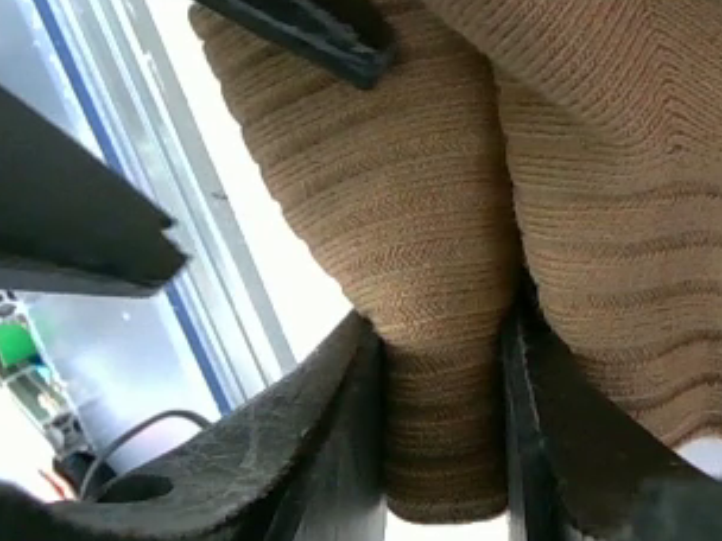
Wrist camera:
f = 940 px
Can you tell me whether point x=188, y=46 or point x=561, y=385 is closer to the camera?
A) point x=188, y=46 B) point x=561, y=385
B
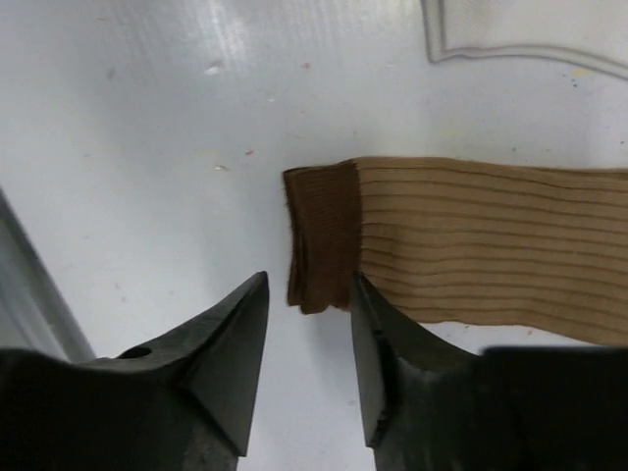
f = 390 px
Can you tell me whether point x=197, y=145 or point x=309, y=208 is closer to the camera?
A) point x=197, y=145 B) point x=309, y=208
B
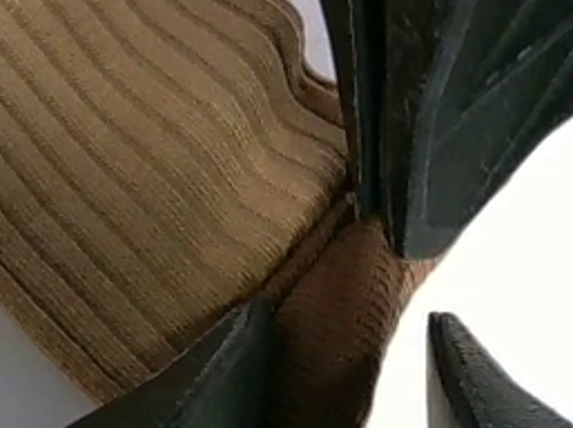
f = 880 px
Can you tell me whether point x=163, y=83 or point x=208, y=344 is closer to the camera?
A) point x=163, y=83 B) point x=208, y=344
B
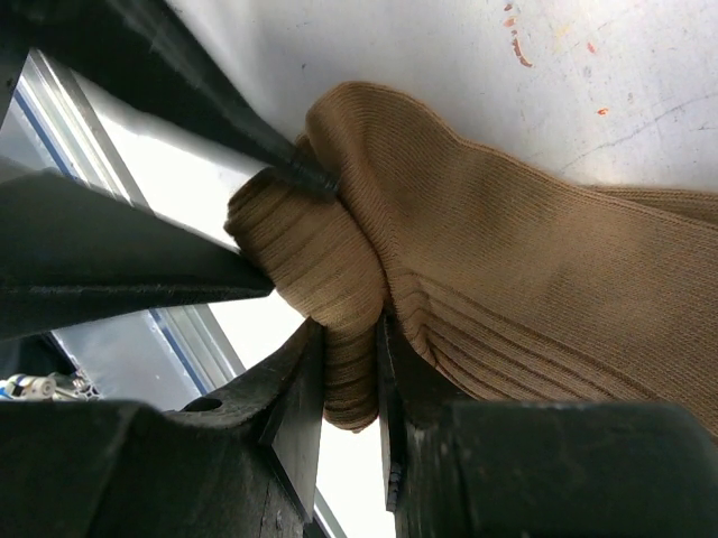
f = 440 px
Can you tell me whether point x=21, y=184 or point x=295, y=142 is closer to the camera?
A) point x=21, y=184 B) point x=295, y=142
A
